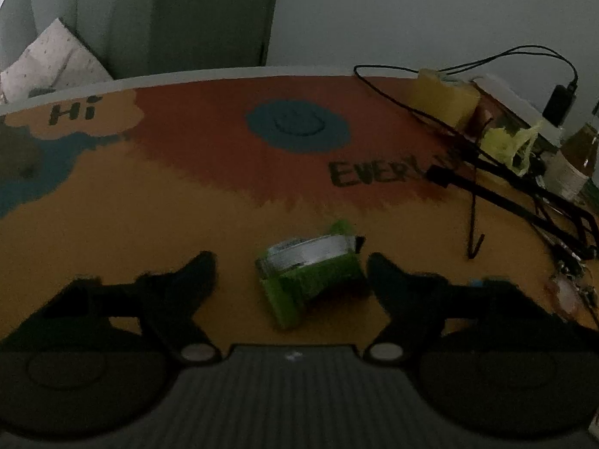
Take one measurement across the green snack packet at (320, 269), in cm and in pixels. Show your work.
Real size ≈ 4.9 cm
Opposite edges: (265, 294), (358, 253)
Apparent size = √((358 - 265)² + (294 - 253)²) = 102 px
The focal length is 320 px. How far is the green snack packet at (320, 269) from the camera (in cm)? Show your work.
Distance from the camera = focal length · real size / apparent size = 320 · 4.9 / 102 = 15.4 cm
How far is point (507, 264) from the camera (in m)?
0.193
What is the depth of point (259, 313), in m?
0.147
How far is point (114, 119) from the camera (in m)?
0.249
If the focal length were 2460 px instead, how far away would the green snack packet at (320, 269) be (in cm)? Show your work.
Distance from the camera = focal length · real size / apparent size = 2460 · 4.9 / 102 = 118.2 cm
